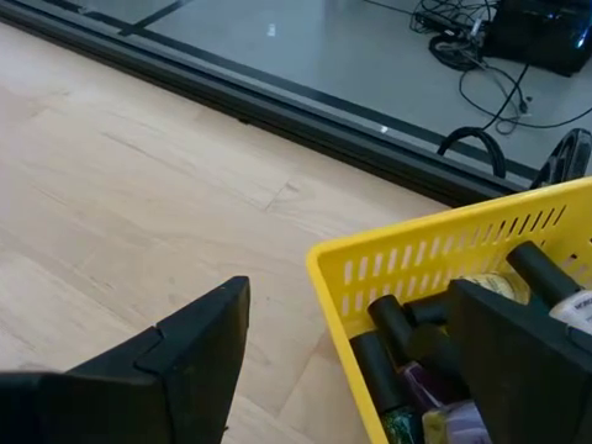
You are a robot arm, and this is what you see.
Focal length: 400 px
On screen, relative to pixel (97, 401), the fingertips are higher.
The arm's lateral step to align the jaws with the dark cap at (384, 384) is 0.8 inches right.
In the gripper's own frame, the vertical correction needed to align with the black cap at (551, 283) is 1.3 inches down.
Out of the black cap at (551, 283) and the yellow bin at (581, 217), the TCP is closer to the black cap.
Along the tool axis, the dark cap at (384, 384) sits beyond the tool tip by 1.2 inches.
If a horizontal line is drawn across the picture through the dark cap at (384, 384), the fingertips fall above it.
